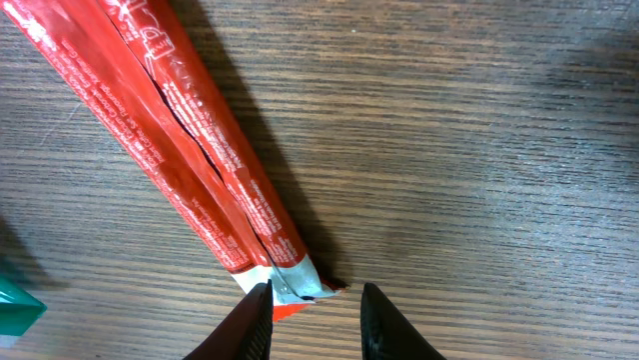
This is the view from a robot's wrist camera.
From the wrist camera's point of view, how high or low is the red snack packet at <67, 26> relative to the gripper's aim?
Up: 7.2 cm

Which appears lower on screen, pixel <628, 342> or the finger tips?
Pixel <628, 342>

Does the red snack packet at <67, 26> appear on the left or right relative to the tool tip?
Left

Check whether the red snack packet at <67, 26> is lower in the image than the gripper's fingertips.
No

